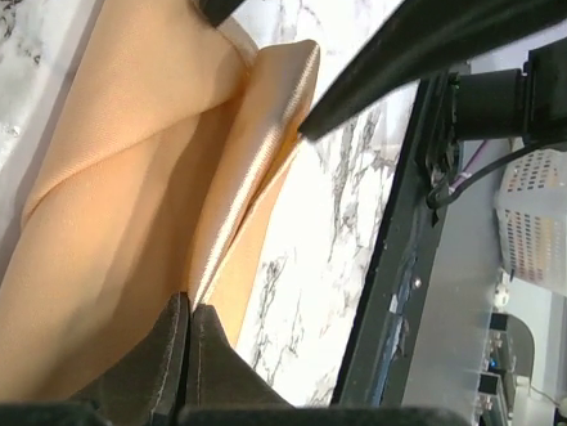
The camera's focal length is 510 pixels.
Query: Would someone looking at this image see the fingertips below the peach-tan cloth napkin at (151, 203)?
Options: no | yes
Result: yes
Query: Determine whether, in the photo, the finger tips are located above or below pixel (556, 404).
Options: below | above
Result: above
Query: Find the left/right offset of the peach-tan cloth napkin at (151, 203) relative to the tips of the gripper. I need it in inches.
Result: left 0.6 in
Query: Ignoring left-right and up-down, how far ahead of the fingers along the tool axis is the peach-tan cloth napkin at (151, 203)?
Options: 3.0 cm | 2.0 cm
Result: 3.0 cm
